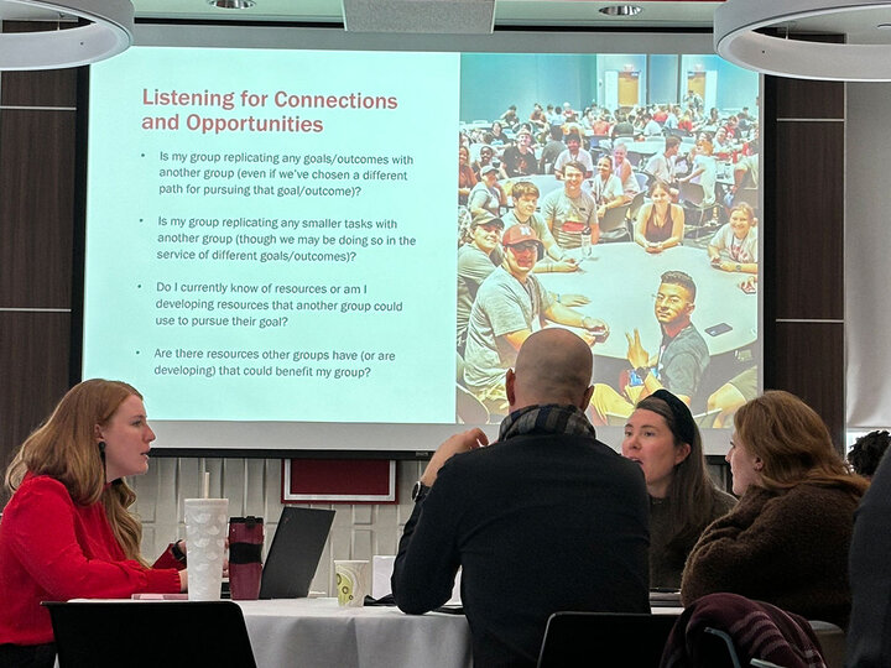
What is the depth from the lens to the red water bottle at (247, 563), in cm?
331.4
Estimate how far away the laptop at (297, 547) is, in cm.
346.7
